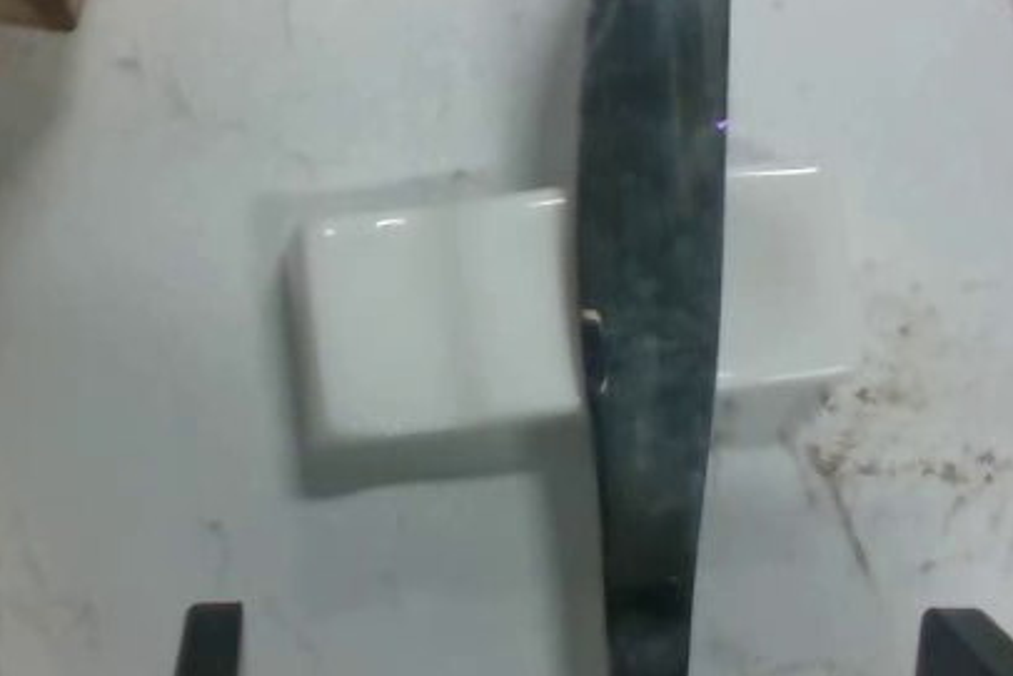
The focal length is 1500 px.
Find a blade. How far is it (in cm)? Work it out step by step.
Pixel: (652, 163)
Edge pixels: (582, 326), (717, 331)
Apparent size = √((717 - 582)² + (331 - 326)²) = 135 px
Real size ≈ 1.6 cm
Distance = focal length · real size / apparent size = 1500 · 1.6 / 135 = 17.8 cm
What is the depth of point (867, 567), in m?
0.20
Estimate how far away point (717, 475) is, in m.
0.20
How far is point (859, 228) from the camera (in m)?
0.20
